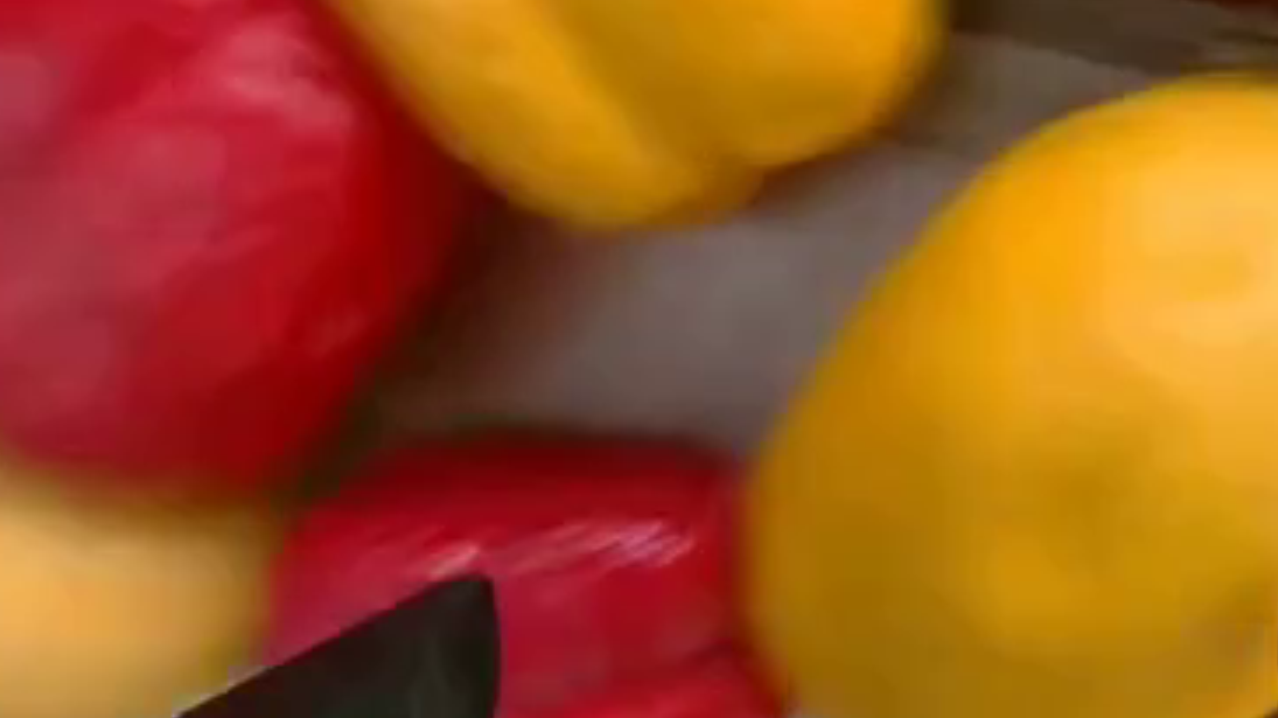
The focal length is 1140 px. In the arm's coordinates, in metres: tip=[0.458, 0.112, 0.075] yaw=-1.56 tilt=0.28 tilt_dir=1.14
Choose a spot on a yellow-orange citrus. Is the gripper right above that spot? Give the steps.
Yellow-orange citrus: pixel (1122, 443)
Spot straight below the gripper: (929, 592)
Gap right in the picture ≈ 0.018 m
Gap up in the picture ≈ 0.017 m
Picture right, in the arm's axes = (cos(yaw), sin(yaw)) = (cos(-1.56), sin(-1.56)) = (0.011, -1.000)
Picture up, in the arm's axes = (-sin(yaw), cos(yaw)) = (1.000, 0.011)
Move = gap right * picture right + gap up * picture up = 0.018 * (0.011, -1.000) + 0.017 * (1.000, 0.011) = (0.017, -0.018) m
New position = tip + move = (0.458, 0.112) + (0.017, -0.018) = (0.475, 0.094) m
Distance to move = sqrt(0.017^2 + (-0.018)^2) = 0.025 m
Lined up (within 0.02 m)? 0.025 >= 0.02, so no
